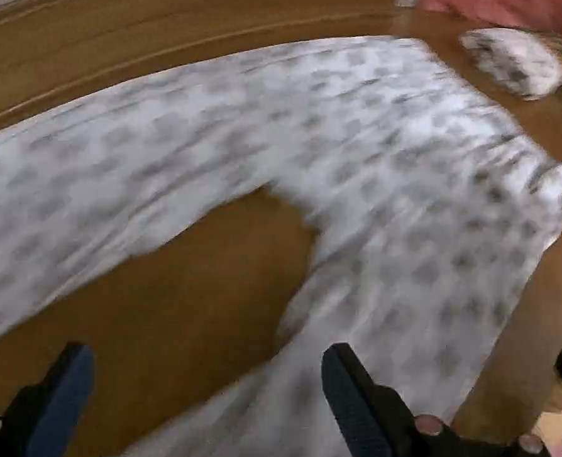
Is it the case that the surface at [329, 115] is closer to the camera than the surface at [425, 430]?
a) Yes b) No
b

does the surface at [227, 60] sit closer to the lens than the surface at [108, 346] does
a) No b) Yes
a

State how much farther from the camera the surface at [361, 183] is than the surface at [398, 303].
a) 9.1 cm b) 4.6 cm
b

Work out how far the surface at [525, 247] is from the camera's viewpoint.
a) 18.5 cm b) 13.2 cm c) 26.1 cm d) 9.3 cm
c

